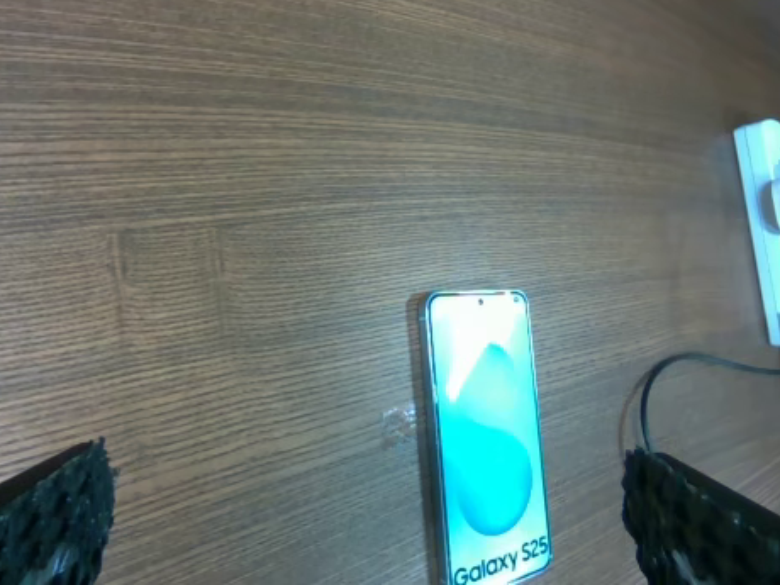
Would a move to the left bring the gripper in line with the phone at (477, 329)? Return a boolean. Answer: False
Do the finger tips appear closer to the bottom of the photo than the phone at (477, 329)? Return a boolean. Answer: True
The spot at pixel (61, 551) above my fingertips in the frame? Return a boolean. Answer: False
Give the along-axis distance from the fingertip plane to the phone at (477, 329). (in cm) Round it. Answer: 17 cm
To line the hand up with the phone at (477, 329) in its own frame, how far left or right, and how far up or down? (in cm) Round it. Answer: Right 5 cm, then down 7 cm
